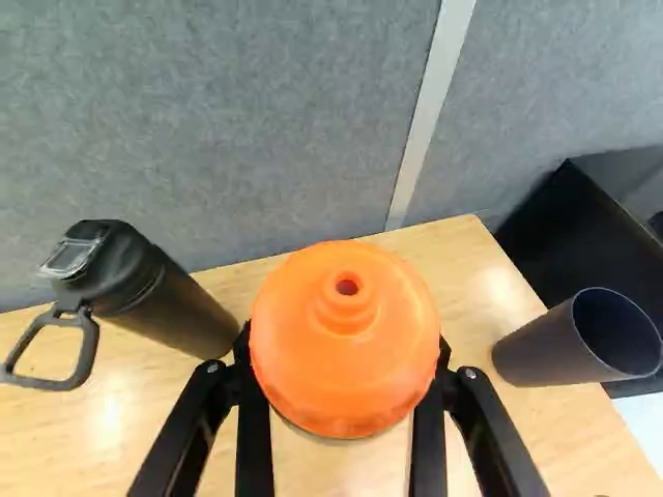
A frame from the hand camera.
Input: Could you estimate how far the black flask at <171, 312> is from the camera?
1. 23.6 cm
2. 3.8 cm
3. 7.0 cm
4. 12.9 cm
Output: 1
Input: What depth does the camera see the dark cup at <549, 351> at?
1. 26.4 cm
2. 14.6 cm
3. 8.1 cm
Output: 1
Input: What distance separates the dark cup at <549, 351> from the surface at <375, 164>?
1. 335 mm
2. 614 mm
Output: 1
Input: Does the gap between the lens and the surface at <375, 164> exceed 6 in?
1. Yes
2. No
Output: 1
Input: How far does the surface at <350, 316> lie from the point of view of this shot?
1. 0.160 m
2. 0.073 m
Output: 2
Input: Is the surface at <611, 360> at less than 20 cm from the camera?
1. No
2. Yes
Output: 1
